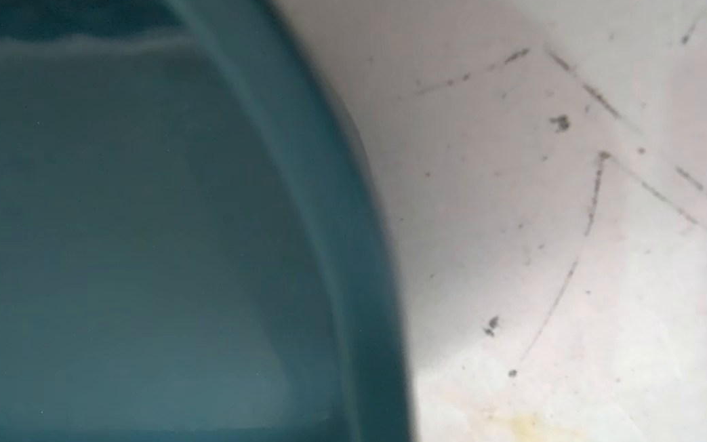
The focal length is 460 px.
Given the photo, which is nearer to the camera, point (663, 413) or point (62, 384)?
point (663, 413)

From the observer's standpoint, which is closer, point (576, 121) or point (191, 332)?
point (576, 121)

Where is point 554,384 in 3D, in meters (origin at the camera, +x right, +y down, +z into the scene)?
(0.050, 0.038, 0.106)

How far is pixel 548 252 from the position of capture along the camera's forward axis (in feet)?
0.322

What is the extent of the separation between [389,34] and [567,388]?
87mm

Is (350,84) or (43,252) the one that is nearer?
(350,84)

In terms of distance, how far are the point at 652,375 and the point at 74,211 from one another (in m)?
0.141

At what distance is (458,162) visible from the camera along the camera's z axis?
9.7 cm

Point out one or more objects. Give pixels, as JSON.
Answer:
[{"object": "storage box", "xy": [312, 142]}]

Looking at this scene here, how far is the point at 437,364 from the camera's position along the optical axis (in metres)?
0.110

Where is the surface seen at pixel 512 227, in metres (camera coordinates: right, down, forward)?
(0.035, 0.001, 0.098)

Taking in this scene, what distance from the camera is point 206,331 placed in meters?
0.116

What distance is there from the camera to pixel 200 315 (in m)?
0.115

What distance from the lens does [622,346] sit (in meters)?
0.101

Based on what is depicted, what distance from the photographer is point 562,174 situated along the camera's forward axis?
0.094 metres

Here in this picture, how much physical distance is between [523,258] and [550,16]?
0.152ft

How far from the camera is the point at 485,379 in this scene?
10.9 cm
